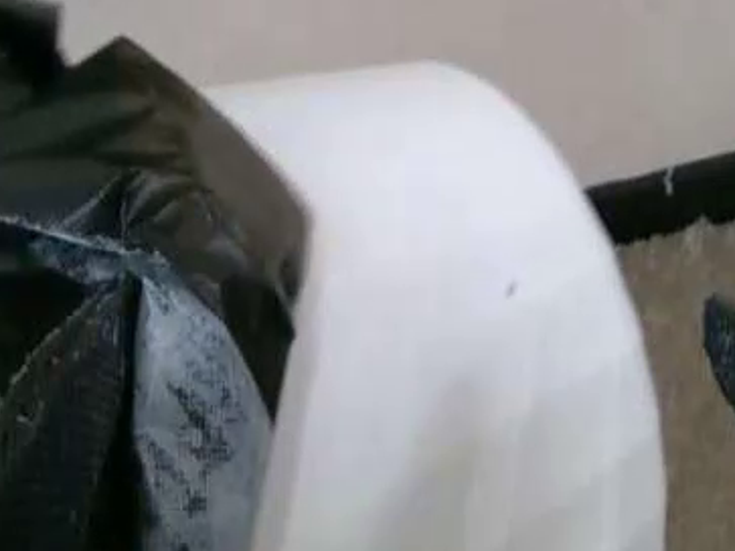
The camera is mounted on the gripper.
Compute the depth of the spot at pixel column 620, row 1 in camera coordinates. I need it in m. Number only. 0.460
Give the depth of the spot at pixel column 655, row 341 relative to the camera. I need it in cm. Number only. 53.5
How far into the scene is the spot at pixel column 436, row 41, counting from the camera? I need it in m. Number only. 0.517
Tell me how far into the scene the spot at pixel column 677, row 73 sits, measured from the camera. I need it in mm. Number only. 487
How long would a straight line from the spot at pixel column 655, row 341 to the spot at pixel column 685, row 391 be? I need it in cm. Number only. 4.3
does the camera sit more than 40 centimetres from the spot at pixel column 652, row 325 yes
